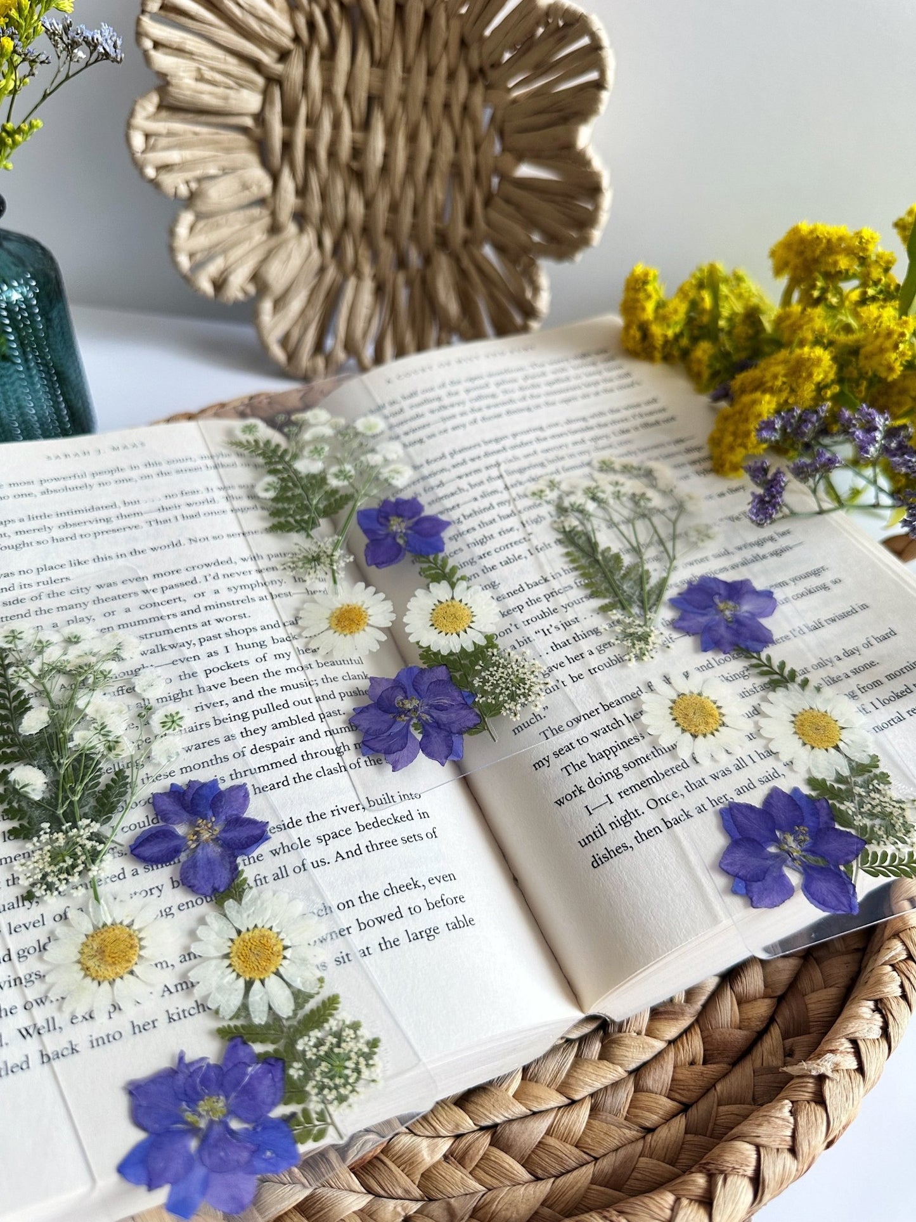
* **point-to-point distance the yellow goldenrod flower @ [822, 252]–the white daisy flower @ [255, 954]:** 10.3 inches
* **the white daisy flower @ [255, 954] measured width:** 1.2 inches
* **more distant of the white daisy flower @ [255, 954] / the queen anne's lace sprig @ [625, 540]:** the queen anne's lace sprig
